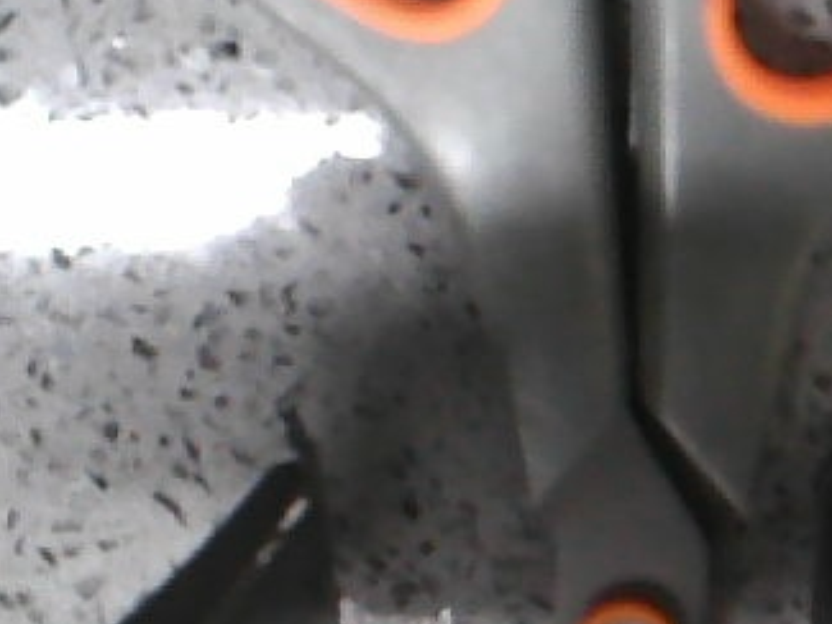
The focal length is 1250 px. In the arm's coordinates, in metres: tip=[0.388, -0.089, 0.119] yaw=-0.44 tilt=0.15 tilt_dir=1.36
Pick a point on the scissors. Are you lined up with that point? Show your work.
Scissors: pixel (641, 239)
Where the gripper would land: (581, 521)
Error right in the picture ≈ 0.006 m
Error up in the picture ≈ 0.028 m
Picture right, in the arm's axes = (cos(yaw), sin(yaw)) = (cos(-0.44), sin(-0.44)) = (0.905, -0.426)
Picture up, in the arm's axes = (-sin(yaw), cos(yaw)) = (0.426, 0.905)
Move = error right * picture right + error up * picture up = 0.006 * (0.905, -0.426) + 0.028 * (0.426, 0.905) = (0.017, 0.023) m
New position = tip + move = (0.388, -0.089) + (0.017, 0.023) = (0.405, -0.066) m
Distance to move = sqrt(0.017^2 + 0.023^2) = 0.029 m
Lined up (within 0.02 m)? 0.029 >= 0.02, so no
